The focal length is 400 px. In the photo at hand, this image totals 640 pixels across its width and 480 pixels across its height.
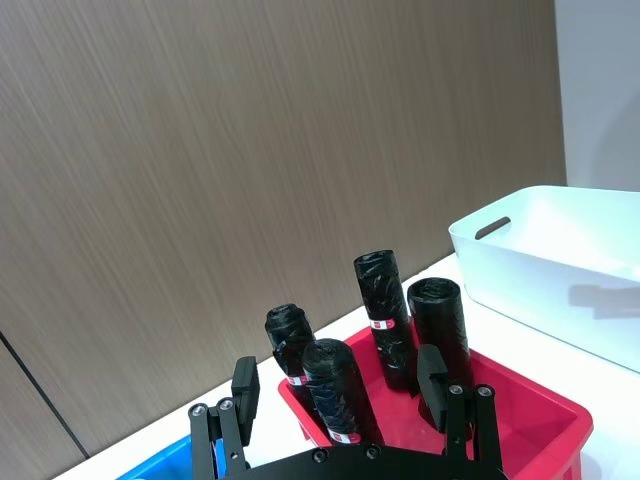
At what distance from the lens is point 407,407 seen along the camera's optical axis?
431mm

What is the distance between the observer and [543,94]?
777 millimetres

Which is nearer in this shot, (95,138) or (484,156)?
(95,138)

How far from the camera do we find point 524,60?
0.736m

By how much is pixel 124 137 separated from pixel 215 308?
0.816ft

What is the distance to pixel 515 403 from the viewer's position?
1.151 ft

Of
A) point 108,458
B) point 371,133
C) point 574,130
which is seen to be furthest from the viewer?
point 574,130

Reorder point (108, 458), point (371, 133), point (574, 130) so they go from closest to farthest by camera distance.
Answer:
point (108, 458) → point (371, 133) → point (574, 130)

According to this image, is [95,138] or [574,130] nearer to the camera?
[95,138]

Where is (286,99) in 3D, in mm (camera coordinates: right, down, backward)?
(-49, -188, -548)

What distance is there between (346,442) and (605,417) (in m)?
0.251

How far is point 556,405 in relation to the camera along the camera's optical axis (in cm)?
30.9

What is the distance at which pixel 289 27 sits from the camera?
0.535 m

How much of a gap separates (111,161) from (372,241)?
0.393 m

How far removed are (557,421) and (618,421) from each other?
0.092 metres

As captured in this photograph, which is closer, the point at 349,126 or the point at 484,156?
the point at 349,126

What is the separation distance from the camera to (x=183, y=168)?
504 millimetres

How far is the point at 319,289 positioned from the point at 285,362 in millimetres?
256

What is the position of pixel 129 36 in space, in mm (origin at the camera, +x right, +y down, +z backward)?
(-225, -232, -457)

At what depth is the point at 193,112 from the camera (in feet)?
1.639

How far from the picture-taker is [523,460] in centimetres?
34.0

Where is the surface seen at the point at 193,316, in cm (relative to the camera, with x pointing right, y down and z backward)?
(-17.4, 11.2, -53.4)

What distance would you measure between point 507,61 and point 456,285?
0.570 metres
